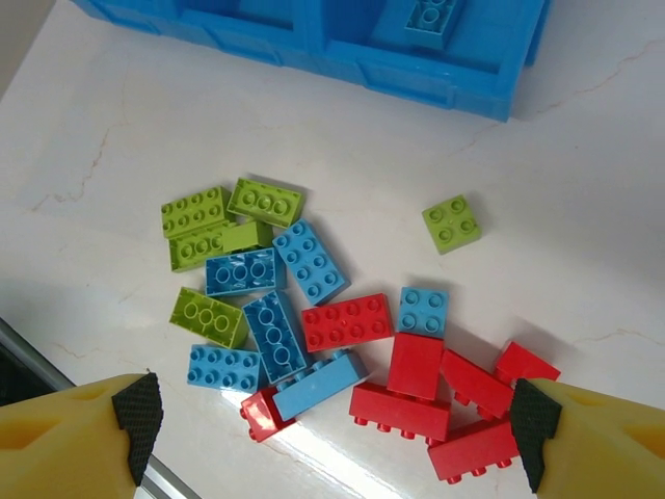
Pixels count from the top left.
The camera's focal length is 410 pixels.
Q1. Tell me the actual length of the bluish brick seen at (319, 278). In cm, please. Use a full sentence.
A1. Lengthwise, the bluish brick seen at (319, 278) comes in at around 6.6 centimeters.

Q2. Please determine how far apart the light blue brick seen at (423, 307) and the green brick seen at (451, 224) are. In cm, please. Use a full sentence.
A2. The actual distance between the light blue brick seen at (423, 307) and the green brick seen at (451, 224) is close to 6.1 centimeters.

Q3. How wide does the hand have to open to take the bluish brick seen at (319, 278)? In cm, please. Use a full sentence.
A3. The physical width of the bluish brick seen at (319, 278) comes out to 3.1 centimeters.

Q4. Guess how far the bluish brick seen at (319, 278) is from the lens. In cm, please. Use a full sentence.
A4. Measured from the camera, the bluish brick seen at (319, 278) is 31.1 centimeters away.

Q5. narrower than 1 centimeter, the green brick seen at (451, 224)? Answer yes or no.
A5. No.

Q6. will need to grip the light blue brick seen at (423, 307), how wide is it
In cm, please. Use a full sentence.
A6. The real-world width of the light blue brick seen at (423, 307) is close to 3.2 centimeters.

